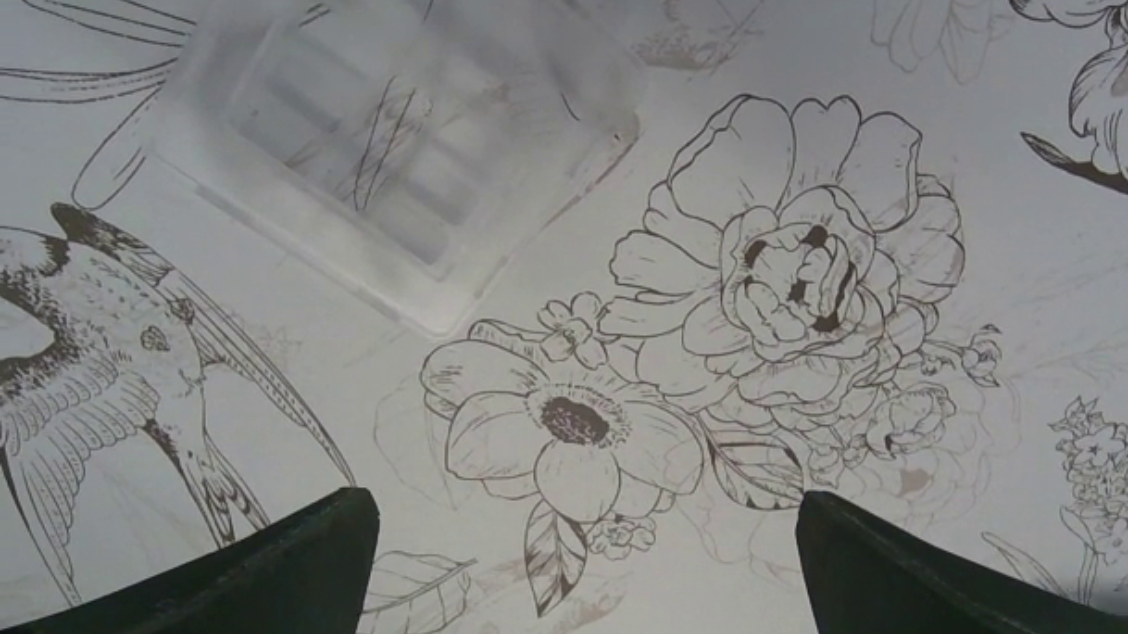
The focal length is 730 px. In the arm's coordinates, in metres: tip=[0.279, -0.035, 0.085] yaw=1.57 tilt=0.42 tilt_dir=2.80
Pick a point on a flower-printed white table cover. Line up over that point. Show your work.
Flower-printed white table cover: at (875, 269)
Spot straight below the gripper: (534, 352)
Error right in the image ≈ 0.107 m
Error up in the image ≈ 0.022 m
Image right, in the arm's axes = (cos(yaw), sin(yaw)) = (cos(1.57), sin(1.57)) = (0.001, 1.000)
Image up, in the arm's axes = (-sin(yaw), cos(yaw)) = (-1.000, 0.001)
Move = error right * image right + error up * image up = 0.107 * (0.001, 1.000) + 0.022 * (-1.000, 0.001) = (-0.022, 0.107) m
Goal = tip + move = (0.279, -0.035) + (-0.022, 0.107) = (0.257, 0.072) m
Distance to move = sqrt((-0.022)^2 + 0.107^2) = 0.109 m
Lined up before moving (within 0.02 m)? 0.109 >= 0.02, so no
